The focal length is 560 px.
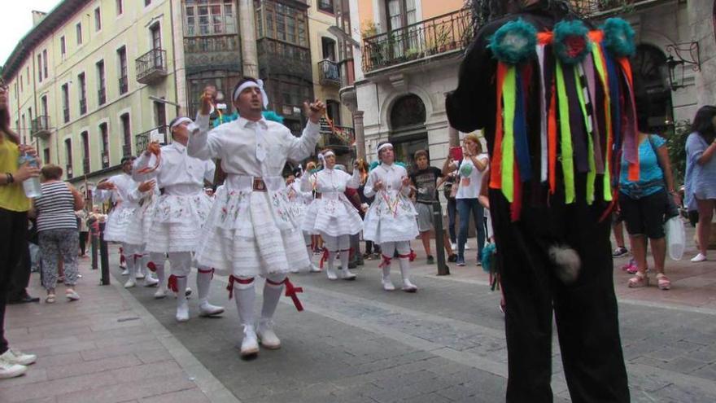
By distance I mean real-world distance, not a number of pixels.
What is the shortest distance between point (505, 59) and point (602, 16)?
13.0m

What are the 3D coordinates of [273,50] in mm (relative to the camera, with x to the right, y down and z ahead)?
(-4441, -7937, 29734)

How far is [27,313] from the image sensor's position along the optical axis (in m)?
6.60

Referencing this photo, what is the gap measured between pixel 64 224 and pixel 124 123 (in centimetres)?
2819

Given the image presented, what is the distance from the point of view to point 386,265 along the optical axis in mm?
6926

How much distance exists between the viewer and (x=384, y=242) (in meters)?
6.93

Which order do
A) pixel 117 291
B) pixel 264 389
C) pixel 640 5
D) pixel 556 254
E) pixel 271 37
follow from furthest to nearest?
pixel 271 37 > pixel 640 5 > pixel 117 291 > pixel 264 389 > pixel 556 254

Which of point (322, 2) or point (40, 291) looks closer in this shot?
point (40, 291)

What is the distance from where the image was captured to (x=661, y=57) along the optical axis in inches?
523

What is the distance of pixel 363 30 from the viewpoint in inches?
742

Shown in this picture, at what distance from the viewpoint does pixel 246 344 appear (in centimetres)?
403

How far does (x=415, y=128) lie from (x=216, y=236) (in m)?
14.5

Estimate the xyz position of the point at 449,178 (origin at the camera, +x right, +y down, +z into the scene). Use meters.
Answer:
(1.63, -0.41, 10.05)

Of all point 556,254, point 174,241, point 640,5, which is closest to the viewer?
point 556,254

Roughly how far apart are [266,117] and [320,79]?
28922 millimetres

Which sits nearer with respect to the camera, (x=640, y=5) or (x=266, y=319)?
(x=266, y=319)

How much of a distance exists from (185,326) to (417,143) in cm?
1383

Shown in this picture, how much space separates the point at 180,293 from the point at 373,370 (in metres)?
2.82

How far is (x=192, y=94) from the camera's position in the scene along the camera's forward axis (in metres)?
28.6

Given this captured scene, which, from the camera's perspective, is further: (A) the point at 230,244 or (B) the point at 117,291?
(B) the point at 117,291

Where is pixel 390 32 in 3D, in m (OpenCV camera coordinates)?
(1.04, -5.34, 17.80)

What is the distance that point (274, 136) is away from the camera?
4.46 meters

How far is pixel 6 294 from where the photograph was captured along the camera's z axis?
3.95m
